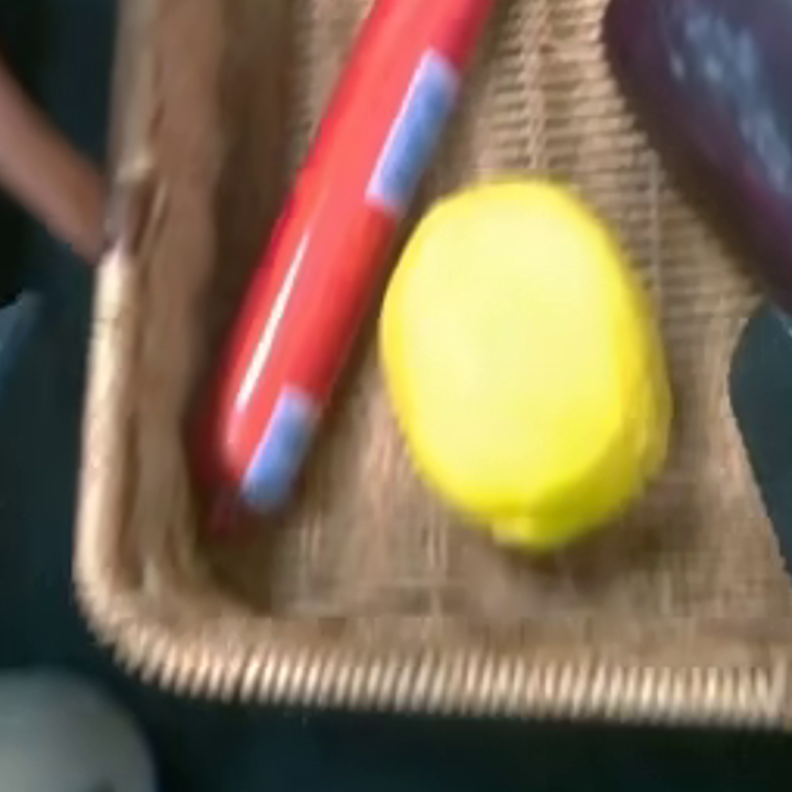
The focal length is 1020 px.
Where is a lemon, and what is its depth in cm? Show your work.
Pixel: (525, 366)
Edges: (443, 204), (602, 522)
Span in pixels = √((602 − 443)² + (522 − 204)²) = 356 px
True span ≈ 7.5 cm
Depth = focal length × true span ÷ span in pixels = 1020 × 7.5 ÷ 356 = 21.5 cm
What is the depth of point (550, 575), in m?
0.253
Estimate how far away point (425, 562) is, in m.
0.258
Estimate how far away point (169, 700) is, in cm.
25.8
